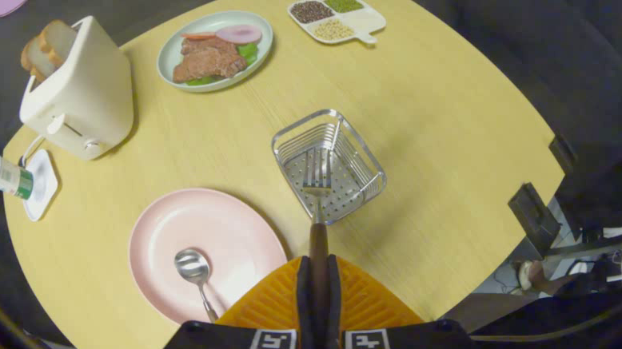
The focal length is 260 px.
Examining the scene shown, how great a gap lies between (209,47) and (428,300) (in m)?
0.512

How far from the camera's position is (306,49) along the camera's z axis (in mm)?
388

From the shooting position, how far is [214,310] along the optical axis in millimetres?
263

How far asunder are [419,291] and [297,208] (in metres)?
0.198

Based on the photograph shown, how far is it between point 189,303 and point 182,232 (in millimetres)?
105

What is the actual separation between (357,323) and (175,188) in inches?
12.00

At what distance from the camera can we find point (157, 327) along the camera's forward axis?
0.252m

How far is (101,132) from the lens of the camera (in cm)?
27.1

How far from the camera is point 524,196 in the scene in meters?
0.306

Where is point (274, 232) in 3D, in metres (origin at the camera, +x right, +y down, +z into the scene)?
(-0.039, 0.072, 0.272)

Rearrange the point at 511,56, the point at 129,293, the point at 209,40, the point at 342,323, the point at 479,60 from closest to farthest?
1. the point at 342,323
2. the point at 129,293
3. the point at 209,40
4. the point at 479,60
5. the point at 511,56

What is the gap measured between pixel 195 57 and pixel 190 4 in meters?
0.337

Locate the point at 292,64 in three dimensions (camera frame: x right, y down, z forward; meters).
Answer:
(-0.031, -0.198, 0.377)

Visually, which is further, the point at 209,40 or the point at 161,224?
the point at 209,40

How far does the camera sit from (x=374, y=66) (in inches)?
15.09

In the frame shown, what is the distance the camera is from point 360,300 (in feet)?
0.318

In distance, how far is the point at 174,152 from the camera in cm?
32.6

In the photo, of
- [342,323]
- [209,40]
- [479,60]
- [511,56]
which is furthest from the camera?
[511,56]

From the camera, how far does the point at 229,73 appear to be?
321mm

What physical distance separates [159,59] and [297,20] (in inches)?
10.01

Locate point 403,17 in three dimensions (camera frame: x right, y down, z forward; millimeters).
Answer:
(194, -378, 434)

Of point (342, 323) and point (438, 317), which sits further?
point (438, 317)

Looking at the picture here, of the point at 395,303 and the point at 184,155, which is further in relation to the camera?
the point at 184,155
